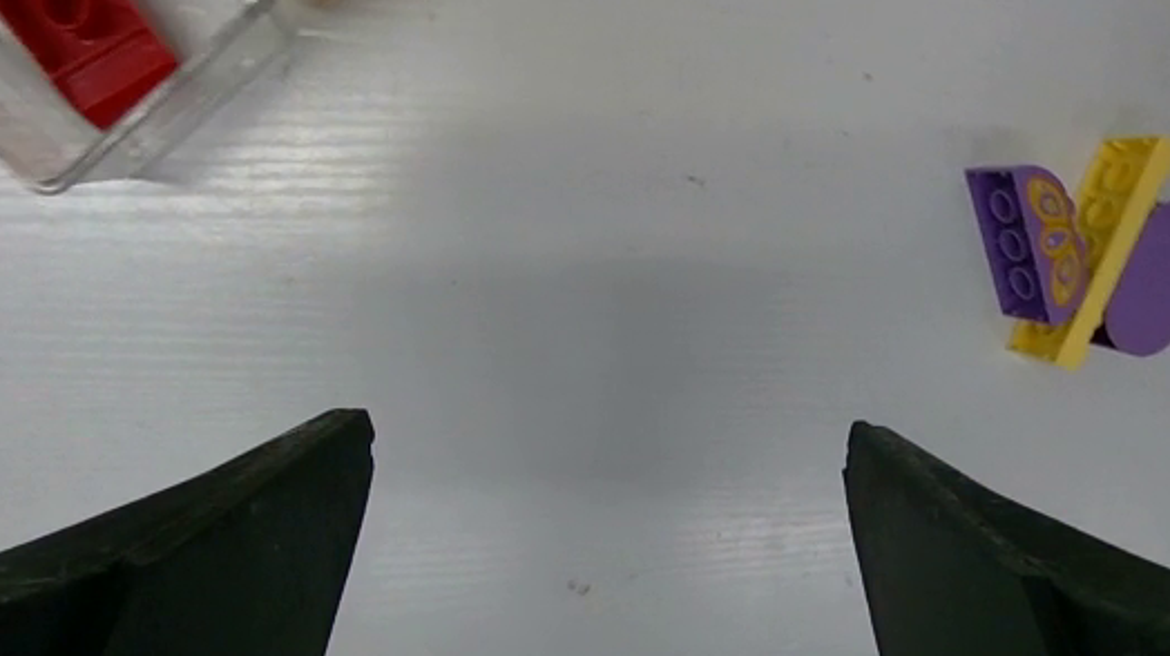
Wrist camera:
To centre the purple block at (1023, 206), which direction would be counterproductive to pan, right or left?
left
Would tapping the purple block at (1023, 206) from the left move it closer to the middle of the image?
no
